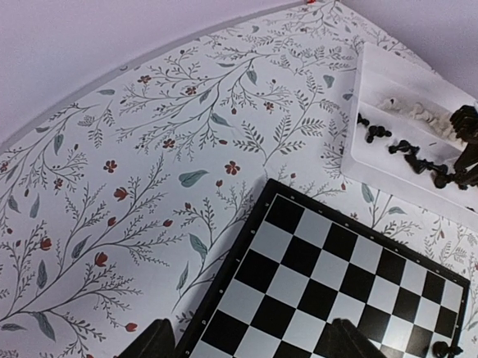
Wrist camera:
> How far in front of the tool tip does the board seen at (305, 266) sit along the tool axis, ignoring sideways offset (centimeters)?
13.6
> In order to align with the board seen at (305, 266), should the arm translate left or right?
right
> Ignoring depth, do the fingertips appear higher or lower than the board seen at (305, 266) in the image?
lower
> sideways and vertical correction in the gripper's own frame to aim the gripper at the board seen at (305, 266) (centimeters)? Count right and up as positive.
[5.0, -8.4]
